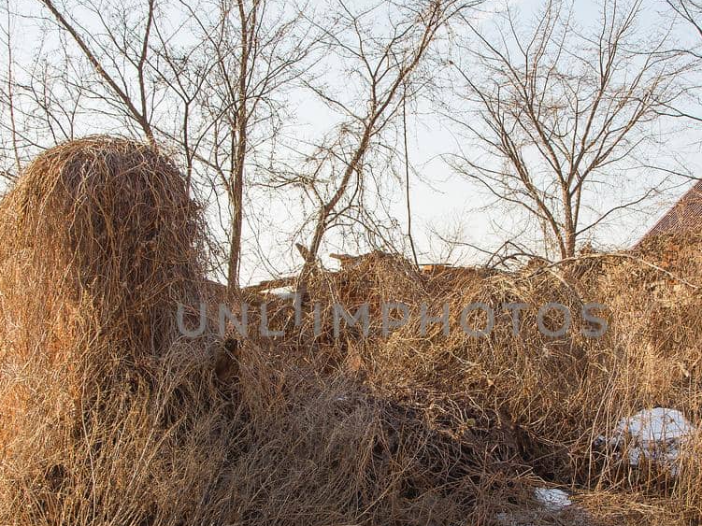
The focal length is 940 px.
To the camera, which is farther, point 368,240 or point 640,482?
point 368,240

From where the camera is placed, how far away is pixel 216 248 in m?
7.04

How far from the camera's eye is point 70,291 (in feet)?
20.6

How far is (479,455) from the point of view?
7.00 metres

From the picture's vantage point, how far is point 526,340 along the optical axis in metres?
8.33

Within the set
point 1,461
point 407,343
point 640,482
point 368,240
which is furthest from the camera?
point 368,240

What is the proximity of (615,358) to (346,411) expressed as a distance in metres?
2.55

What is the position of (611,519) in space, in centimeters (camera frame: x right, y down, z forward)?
(180, 178, 635)

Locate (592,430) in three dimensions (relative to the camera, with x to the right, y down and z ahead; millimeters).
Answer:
(1927, 1338, 7384)

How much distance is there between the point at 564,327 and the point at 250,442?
365cm

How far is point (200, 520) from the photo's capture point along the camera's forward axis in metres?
5.42

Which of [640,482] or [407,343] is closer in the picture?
[640,482]

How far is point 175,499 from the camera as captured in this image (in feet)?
17.8

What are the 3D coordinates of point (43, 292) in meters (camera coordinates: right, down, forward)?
(-2.03, 0.20, 6.30)

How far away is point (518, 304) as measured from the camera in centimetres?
863

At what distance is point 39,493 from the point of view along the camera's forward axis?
5.48 metres

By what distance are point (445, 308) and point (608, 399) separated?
6.44ft

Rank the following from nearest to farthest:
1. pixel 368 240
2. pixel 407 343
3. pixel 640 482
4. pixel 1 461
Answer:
pixel 1 461
pixel 640 482
pixel 407 343
pixel 368 240

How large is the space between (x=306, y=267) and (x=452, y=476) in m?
4.76

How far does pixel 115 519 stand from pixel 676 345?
5928mm

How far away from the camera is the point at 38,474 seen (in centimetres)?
556

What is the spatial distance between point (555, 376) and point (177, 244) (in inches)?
138

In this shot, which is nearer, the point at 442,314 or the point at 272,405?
the point at 272,405
